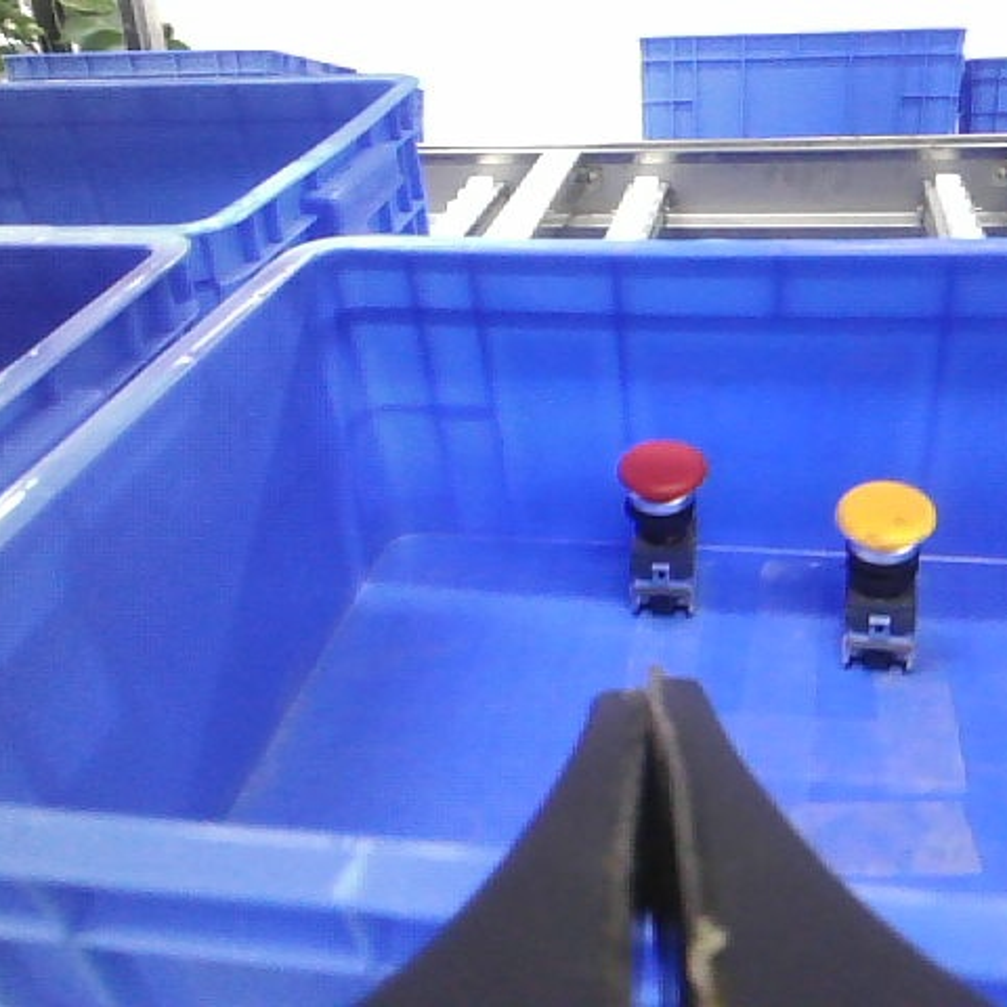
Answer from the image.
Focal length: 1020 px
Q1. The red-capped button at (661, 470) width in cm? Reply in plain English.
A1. The red-capped button at (661, 470): about 3.6 centimetres.

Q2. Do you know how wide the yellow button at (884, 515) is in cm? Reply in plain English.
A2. 3.6 centimetres wide.

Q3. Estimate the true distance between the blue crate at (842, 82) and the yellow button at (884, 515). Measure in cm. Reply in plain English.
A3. Straight line: 76.4 centimetres.

